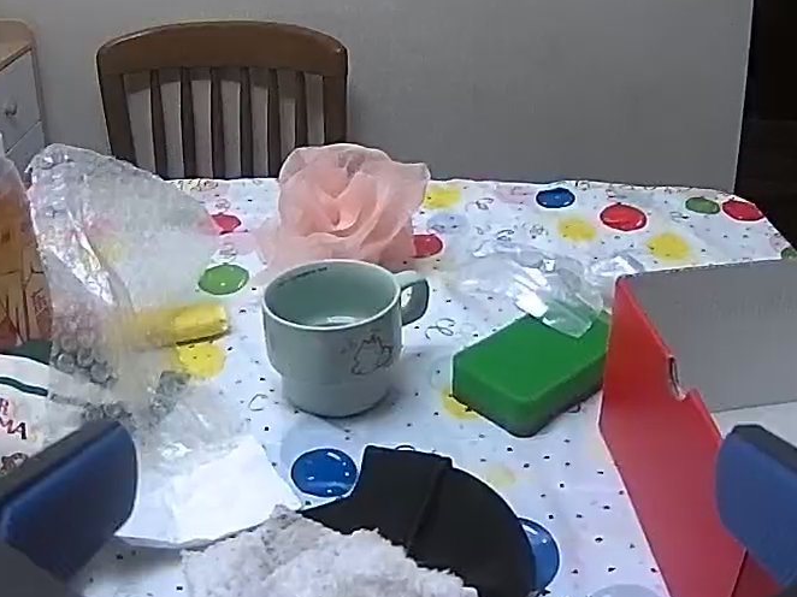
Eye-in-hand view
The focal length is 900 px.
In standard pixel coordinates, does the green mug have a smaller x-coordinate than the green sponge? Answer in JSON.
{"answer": "yes"}
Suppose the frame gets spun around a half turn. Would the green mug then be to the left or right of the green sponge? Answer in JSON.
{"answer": "right"}
